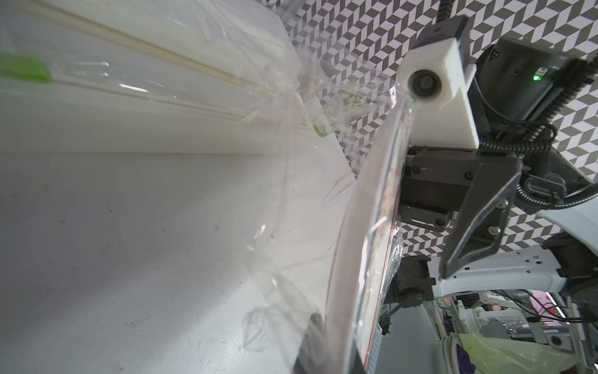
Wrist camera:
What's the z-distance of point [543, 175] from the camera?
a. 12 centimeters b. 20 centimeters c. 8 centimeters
b. 20 centimeters

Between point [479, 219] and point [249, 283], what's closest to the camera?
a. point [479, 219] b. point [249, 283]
a. point [479, 219]

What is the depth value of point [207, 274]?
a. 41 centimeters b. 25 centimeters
b. 25 centimeters

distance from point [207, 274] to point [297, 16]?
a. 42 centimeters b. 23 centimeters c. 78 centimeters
c. 78 centimeters

